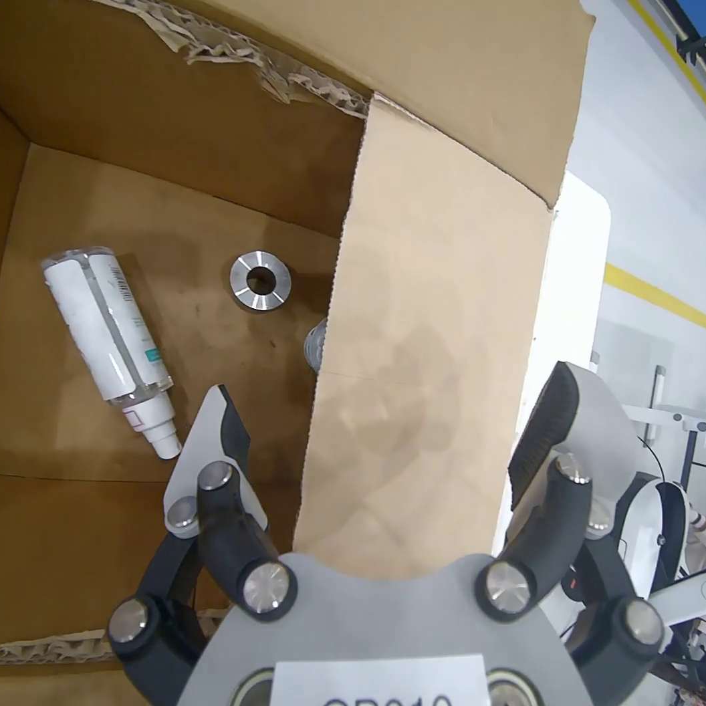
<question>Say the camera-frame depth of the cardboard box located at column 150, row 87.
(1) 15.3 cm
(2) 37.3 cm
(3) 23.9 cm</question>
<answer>1</answer>
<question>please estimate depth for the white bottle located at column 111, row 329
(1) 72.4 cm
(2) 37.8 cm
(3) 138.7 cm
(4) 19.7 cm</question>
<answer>4</answer>
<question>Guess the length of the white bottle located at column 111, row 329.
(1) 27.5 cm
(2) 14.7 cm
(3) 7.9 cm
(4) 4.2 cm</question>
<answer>2</answer>
